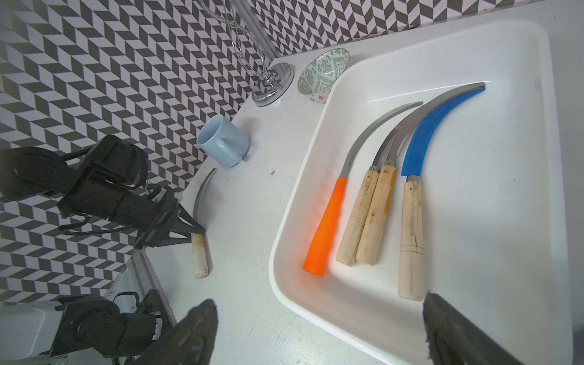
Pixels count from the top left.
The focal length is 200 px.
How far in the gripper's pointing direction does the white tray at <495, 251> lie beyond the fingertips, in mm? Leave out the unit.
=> 92
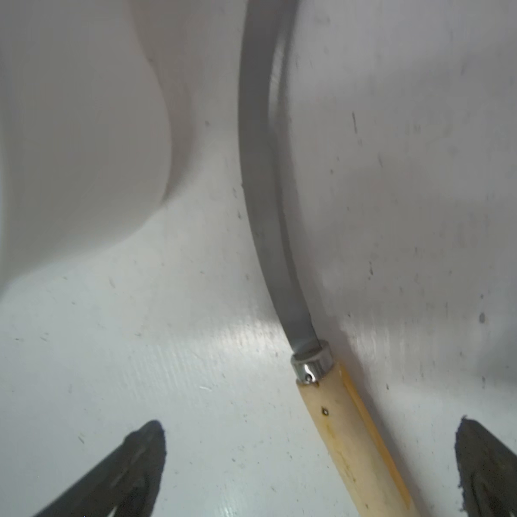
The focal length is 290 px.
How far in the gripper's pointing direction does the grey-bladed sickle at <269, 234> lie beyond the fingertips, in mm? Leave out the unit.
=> 43
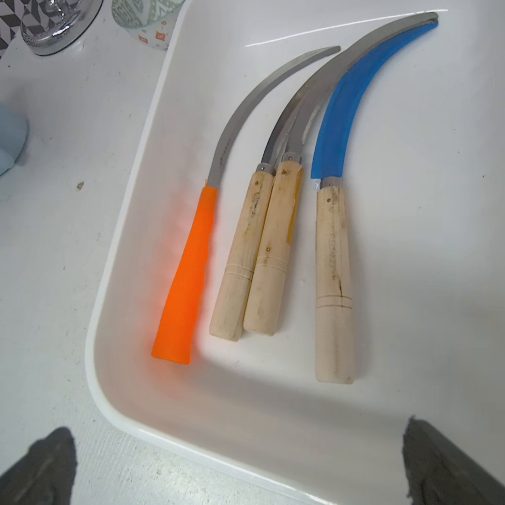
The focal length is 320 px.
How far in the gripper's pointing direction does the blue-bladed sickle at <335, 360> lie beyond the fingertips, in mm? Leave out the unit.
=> 87
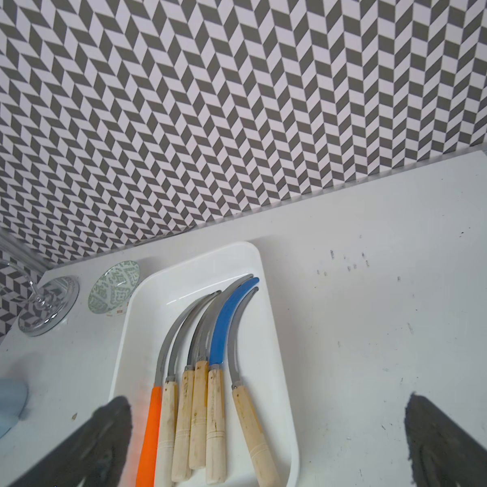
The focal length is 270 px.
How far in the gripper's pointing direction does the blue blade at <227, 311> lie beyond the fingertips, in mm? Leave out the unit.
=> 319
